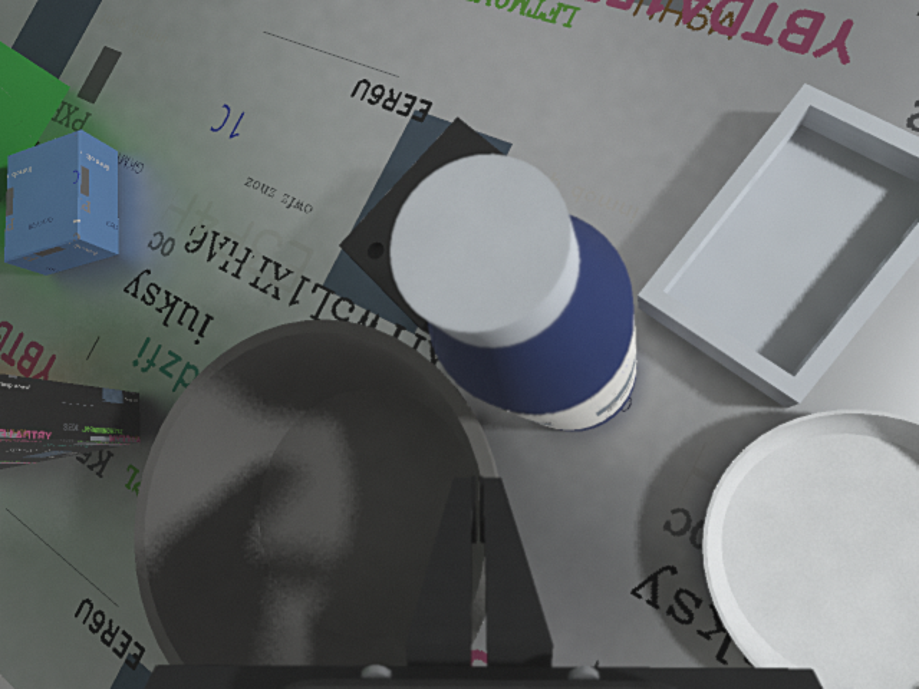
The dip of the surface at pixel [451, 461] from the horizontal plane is 0°.
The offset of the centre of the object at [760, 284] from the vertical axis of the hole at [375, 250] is 14.1 cm.
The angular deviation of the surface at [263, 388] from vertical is 18°.
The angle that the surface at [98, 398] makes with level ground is 90°.
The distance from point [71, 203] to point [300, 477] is 17.9 cm.
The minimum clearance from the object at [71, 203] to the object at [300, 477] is 12.6 cm.
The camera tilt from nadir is 20°.
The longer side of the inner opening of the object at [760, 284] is 8.0 cm.
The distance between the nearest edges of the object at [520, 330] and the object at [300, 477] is 0.8 cm.
